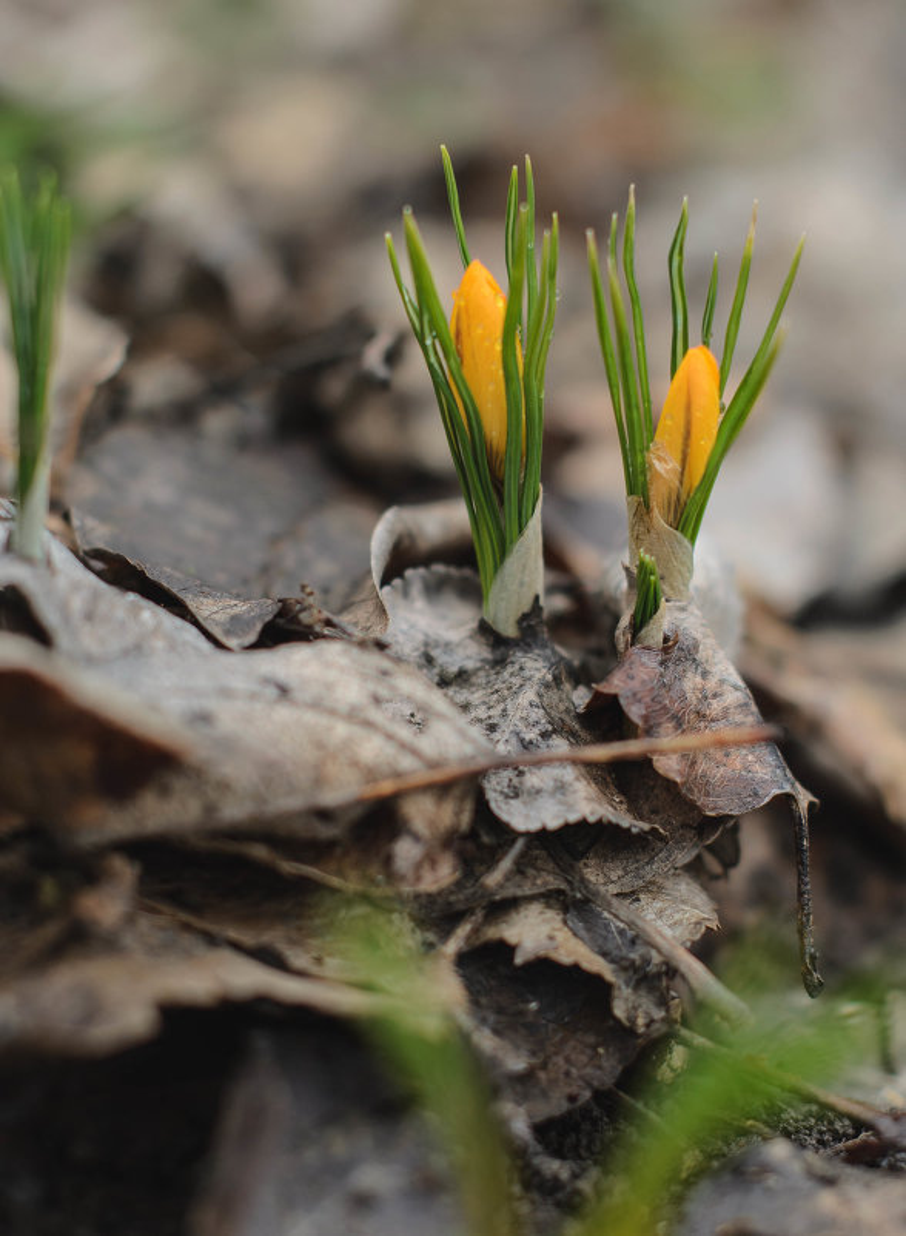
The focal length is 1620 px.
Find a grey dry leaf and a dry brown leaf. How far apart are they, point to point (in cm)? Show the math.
Grey dry leaf: at (205, 600), depth ≈ 24.6 cm
Dry brown leaf: at (503, 700), depth ≈ 24.2 cm
Gap in the image plane ≈ 4.7 cm
Depth gap = 24.6 - 24.2 = 0.4 cm
Distance = sqrt(gap in the image plane^2 + depth gap^2) = sqrt(4.7^2 + 0.4^2) = 4.7 cm
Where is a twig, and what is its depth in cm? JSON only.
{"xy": [569, 757], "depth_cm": 20.8}
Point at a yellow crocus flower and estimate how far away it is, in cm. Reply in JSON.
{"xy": [484, 356], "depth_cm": 23.9}
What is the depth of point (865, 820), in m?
0.328
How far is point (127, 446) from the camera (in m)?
0.315
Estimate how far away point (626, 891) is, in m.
0.226
